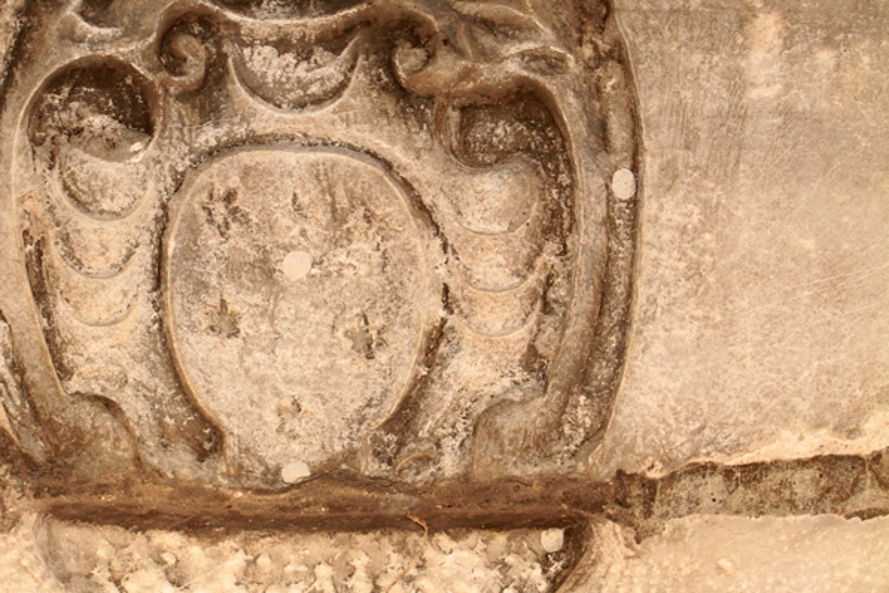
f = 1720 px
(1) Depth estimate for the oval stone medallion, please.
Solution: About 1035 mm from the camera.
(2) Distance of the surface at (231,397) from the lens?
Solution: The depth is 1053 mm.
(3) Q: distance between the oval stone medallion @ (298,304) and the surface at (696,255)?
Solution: Just about 238 mm.
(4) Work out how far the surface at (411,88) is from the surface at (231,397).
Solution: Straight line: 218 mm.
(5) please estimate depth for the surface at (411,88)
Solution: 1000 mm or so.
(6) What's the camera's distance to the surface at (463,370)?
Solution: About 1048 mm.
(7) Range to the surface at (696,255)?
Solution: The camera is 1021 mm from the surface at (696,255).
